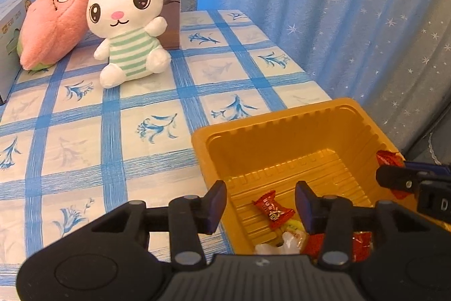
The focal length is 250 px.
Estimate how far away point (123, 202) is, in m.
0.231
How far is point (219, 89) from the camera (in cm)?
37.9
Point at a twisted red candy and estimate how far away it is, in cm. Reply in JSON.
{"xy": [274, 210], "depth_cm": 24.4}
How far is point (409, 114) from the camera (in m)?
1.053
